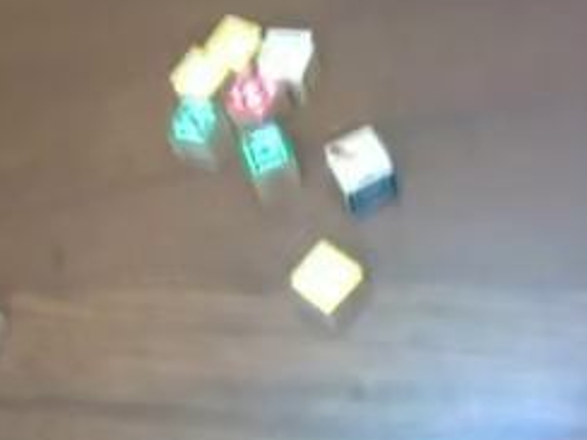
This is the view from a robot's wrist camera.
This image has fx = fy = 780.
[request] Looking at this photo, what's the depth of pixel [540, 294]?
a: 0.45 m
b: 0.89 m
c: 1.76 m
[reply] a
[request] What's the z-distance of pixel [10, 186] from the camera?
a: 0.40 m
b: 0.57 m
[reply] b
[request] What depth does the camera see pixel [172, 220] at?
a: 0.52 m
b: 5.26 m
c: 2.43 m
d: 1.13 m
[reply] a
